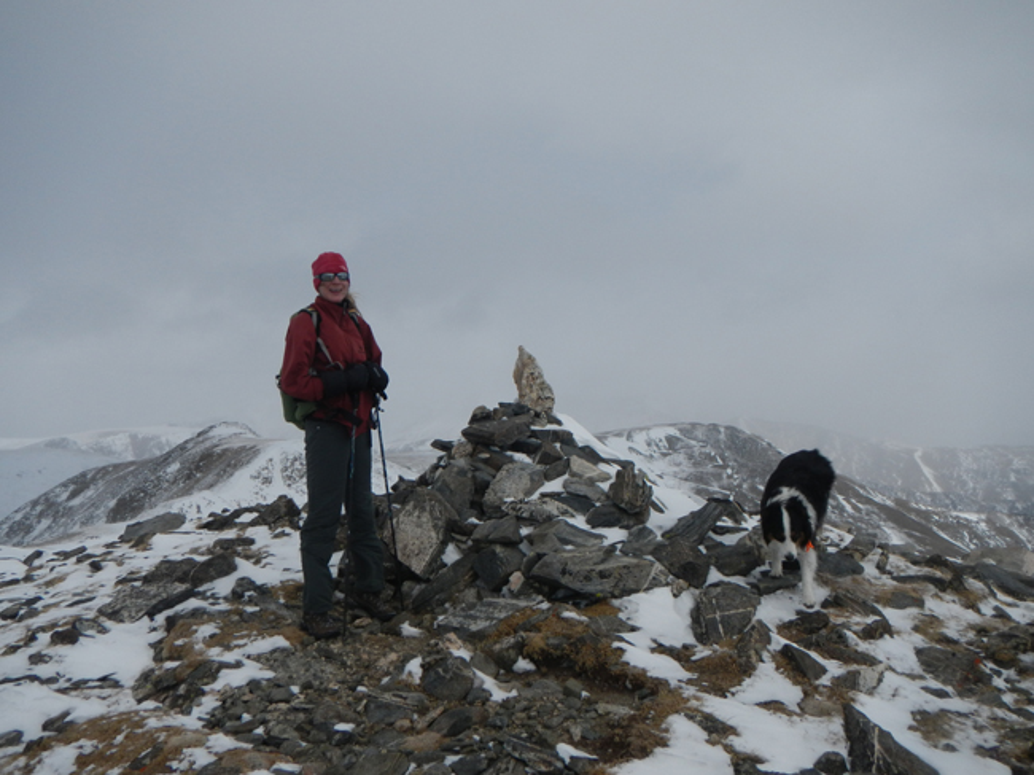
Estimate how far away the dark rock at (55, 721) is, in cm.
496.3
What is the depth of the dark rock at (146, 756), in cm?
425.8
